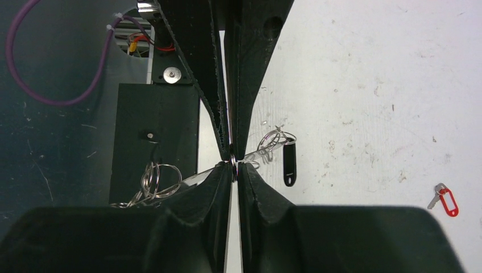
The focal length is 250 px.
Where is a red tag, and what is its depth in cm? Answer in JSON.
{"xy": [447, 199], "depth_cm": 42.2}
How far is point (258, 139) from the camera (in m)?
0.41
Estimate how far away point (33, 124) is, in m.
0.39
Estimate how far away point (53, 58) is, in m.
0.41
